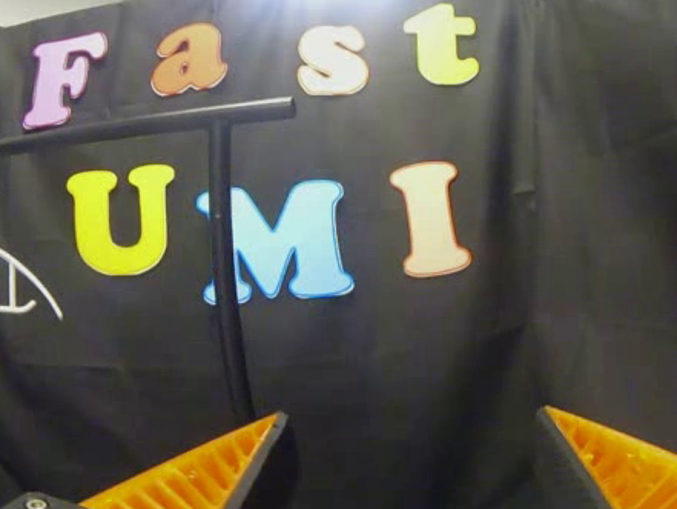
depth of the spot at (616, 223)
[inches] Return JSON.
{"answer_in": 31.8}
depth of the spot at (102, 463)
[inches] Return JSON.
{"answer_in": 45.7}
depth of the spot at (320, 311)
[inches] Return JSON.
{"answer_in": 47.2}
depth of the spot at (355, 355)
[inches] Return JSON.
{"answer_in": 47.4}
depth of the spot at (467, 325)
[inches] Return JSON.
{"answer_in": 47.3}
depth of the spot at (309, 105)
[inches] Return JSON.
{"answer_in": 48.3}
